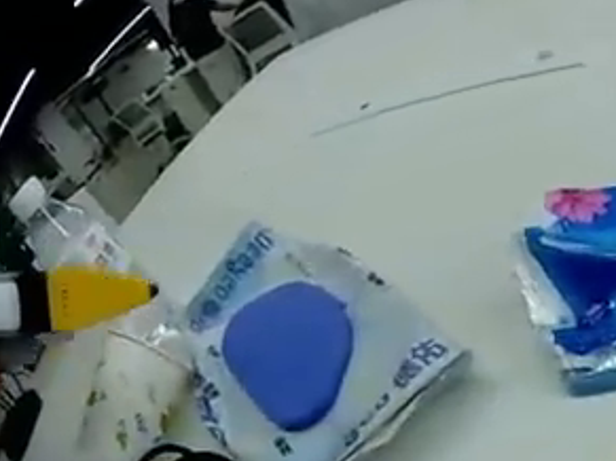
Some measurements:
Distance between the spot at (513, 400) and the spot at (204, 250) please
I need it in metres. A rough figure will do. About 0.35 metres
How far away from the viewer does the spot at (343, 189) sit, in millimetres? About 365 millimetres
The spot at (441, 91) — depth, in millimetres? About 409 millimetres
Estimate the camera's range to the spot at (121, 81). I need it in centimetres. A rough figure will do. About 522 centimetres
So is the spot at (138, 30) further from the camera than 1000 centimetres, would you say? No
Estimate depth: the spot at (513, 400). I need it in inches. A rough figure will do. About 6 inches
